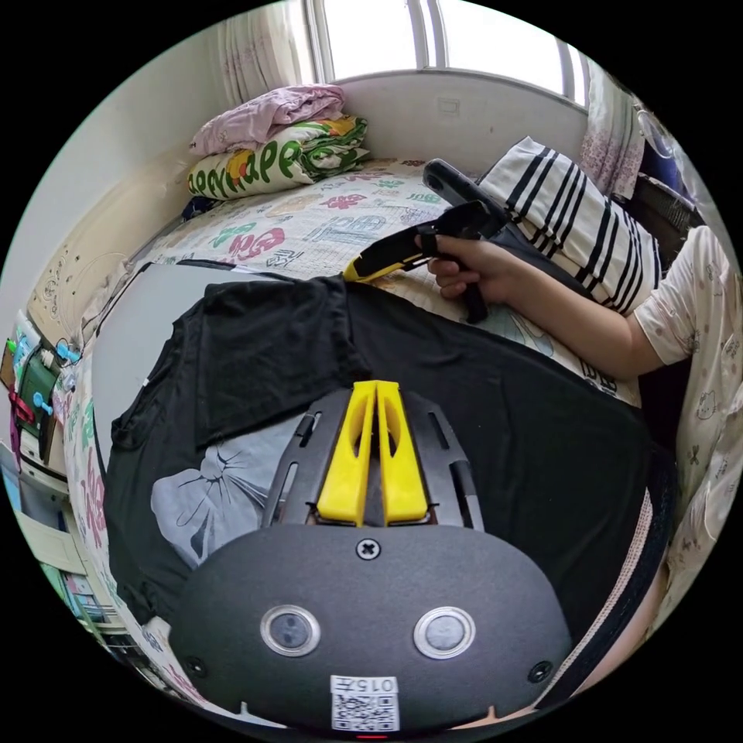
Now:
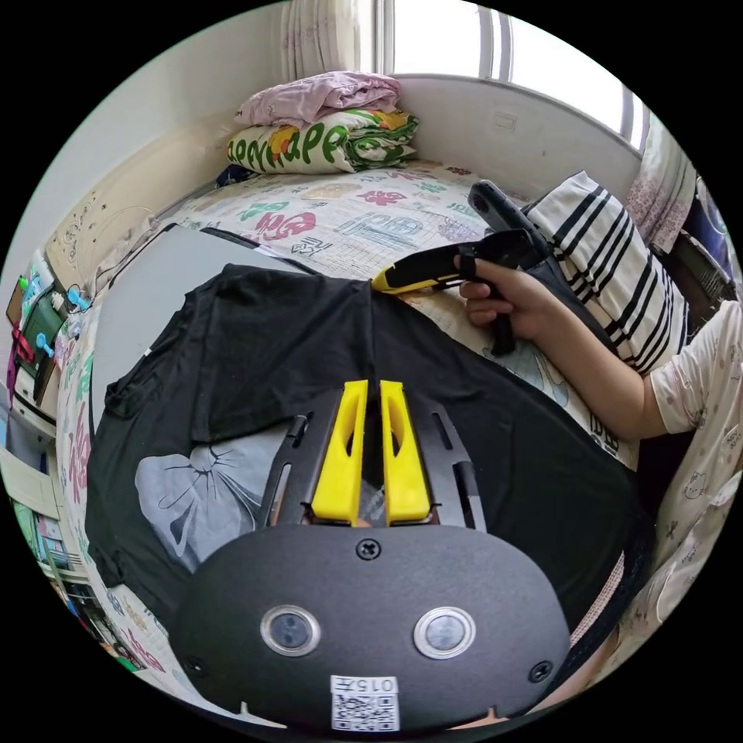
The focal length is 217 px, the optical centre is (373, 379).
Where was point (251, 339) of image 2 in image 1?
[242, 348]
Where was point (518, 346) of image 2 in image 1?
[492, 310]
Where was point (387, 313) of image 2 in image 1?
[362, 301]
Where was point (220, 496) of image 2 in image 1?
[234, 499]
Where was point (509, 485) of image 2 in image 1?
[511, 435]
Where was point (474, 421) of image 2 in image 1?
[462, 381]
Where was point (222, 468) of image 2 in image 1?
[232, 472]
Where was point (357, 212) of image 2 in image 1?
[322, 219]
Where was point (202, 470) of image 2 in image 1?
[213, 478]
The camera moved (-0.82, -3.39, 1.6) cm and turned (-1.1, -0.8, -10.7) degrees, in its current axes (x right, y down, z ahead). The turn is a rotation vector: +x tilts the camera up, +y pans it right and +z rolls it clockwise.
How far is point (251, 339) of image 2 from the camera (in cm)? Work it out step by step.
In image 1: (242, 348)
Lens distortion: too large to triangulate
Estimated depth ≈ 30.9 cm
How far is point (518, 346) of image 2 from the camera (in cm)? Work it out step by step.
In image 1: (492, 310)
Lens distortion: too large to triangulate
Estimated depth ≈ 32.2 cm
